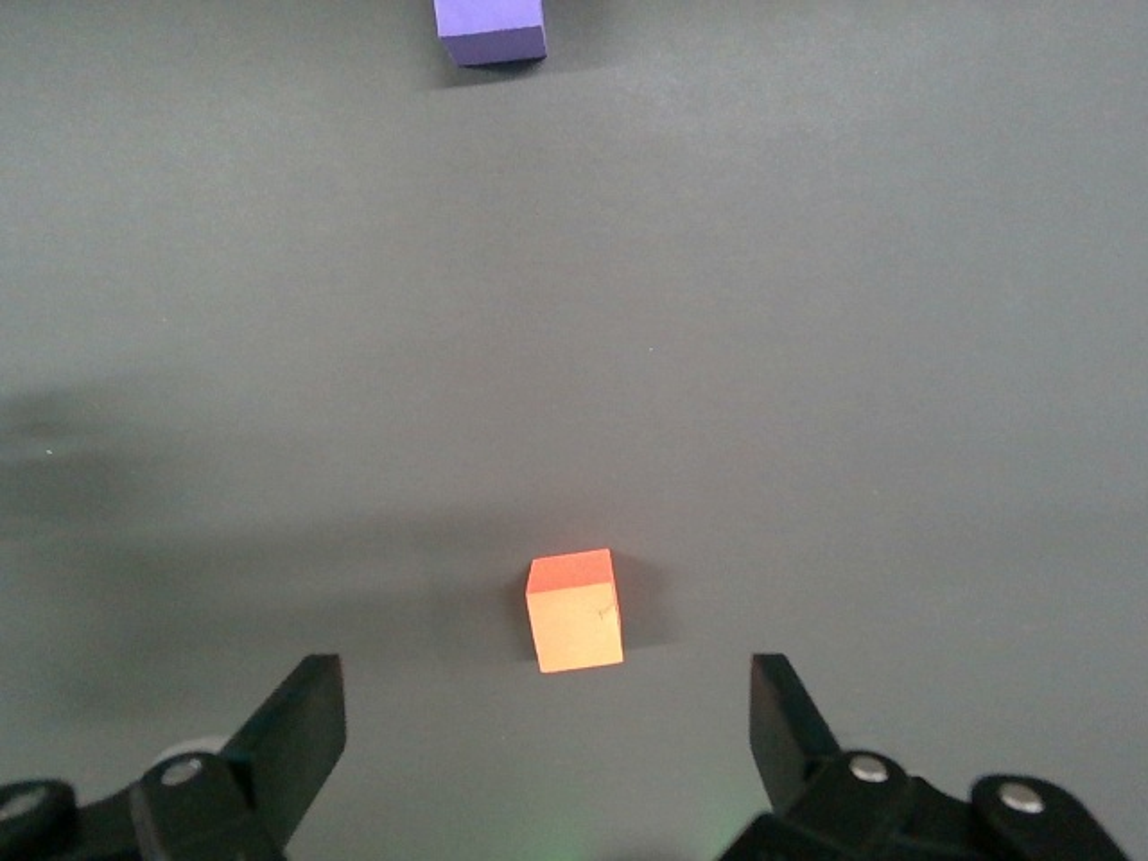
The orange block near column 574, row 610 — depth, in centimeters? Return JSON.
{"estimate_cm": 49.2}

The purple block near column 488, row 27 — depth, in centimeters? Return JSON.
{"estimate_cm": 40.7}

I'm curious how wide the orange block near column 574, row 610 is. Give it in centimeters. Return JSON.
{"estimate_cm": 6.6}

